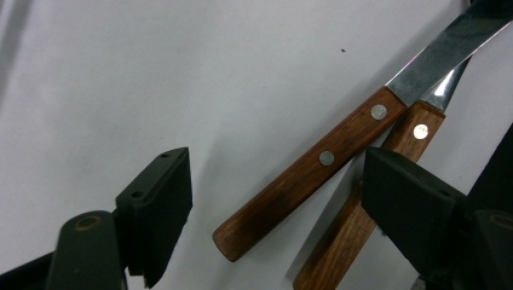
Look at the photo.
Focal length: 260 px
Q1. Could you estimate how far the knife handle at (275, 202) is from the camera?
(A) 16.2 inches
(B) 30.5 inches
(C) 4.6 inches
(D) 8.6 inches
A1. C

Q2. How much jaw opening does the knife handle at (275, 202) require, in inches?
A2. 0.6 inches.

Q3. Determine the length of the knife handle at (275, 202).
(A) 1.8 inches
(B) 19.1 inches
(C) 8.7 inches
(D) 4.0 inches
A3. D

